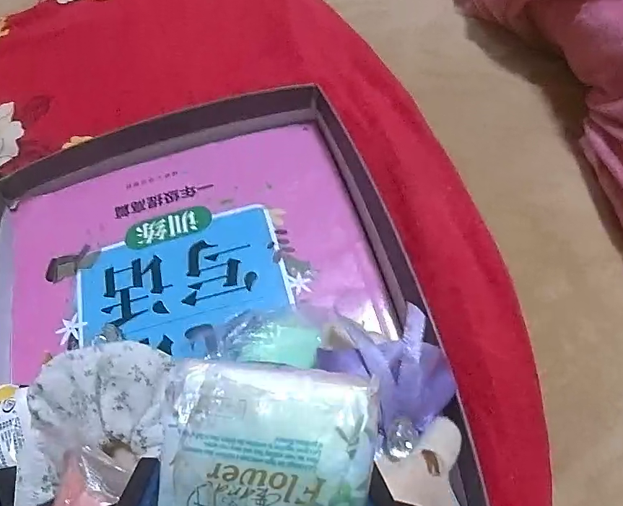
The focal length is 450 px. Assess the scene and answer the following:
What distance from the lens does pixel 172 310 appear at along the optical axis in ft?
0.705

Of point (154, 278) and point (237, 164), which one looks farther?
point (237, 164)

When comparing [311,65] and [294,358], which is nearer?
[294,358]

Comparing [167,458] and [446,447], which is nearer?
[167,458]

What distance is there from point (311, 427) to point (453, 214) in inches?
7.15

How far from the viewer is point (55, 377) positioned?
13.6 centimetres

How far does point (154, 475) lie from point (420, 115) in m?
0.274

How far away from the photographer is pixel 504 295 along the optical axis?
0.211 m

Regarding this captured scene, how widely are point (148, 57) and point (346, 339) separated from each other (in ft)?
1.073

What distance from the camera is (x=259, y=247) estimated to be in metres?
0.234

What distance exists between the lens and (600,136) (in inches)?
10.40

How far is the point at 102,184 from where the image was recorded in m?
0.260

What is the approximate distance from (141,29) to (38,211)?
9.07 inches

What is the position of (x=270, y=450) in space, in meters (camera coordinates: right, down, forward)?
(-0.009, 0.044, 0.092)

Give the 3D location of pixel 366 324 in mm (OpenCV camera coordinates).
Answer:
(27, 34, 210)

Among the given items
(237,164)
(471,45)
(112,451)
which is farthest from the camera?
(471,45)

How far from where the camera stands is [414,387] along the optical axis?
133mm

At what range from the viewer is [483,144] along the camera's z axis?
29.8 centimetres

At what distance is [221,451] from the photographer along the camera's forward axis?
0.093 m

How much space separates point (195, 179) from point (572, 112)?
314 mm

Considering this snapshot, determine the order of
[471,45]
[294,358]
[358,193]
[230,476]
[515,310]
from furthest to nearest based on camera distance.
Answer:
1. [471,45]
2. [358,193]
3. [515,310]
4. [294,358]
5. [230,476]

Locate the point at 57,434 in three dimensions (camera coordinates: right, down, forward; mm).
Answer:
(-91, 62, 130)

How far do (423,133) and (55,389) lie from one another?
254mm
